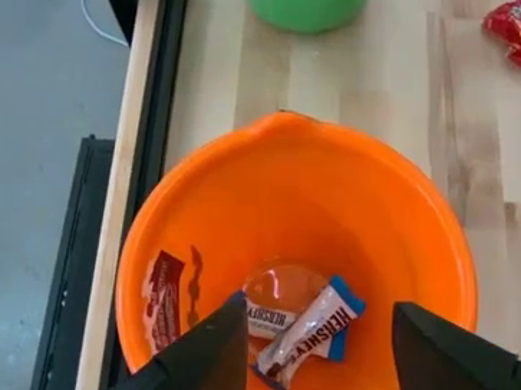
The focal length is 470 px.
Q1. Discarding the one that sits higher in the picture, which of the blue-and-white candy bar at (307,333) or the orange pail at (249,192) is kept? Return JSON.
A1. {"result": "the blue-and-white candy bar"}

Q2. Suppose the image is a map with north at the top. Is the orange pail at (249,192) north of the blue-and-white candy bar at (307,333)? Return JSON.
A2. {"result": "yes"}

